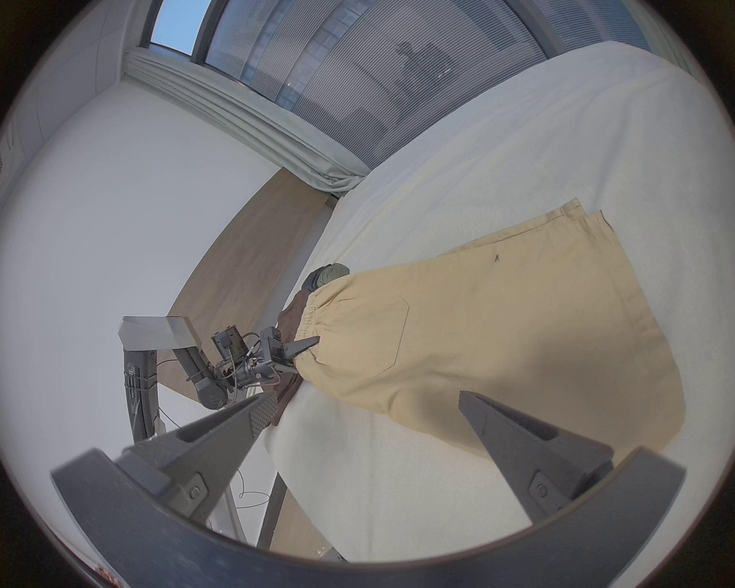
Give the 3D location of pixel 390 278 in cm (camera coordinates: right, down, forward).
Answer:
(3.8, -2.6, 31.2)

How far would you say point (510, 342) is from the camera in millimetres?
158

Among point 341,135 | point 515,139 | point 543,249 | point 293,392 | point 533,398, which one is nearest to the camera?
point 533,398

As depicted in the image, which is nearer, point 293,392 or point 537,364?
point 537,364

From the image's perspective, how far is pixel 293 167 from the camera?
1112mm

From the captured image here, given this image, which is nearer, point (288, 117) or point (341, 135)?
point (288, 117)

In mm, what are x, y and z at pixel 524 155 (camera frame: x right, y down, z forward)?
(284, -250, 249)

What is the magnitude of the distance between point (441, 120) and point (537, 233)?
0.95m

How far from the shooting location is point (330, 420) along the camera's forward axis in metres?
0.31

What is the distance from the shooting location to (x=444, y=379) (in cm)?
17.2

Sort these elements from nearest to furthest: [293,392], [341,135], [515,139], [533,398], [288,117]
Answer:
[533,398], [515,139], [293,392], [288,117], [341,135]

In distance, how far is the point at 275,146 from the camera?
3.262ft

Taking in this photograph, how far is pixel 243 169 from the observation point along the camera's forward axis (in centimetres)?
101.1

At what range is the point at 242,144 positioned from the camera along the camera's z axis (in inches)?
40.38

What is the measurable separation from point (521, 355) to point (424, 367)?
0.315ft

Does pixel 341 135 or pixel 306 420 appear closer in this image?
pixel 306 420

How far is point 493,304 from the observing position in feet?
0.62

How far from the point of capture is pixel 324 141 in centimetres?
101.3

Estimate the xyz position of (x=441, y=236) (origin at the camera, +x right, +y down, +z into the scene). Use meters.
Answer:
(0.133, -0.104, 0.333)

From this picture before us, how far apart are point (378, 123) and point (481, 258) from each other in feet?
3.97

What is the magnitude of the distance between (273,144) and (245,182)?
0.30 meters

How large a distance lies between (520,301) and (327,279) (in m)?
0.47

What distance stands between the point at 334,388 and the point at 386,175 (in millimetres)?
882
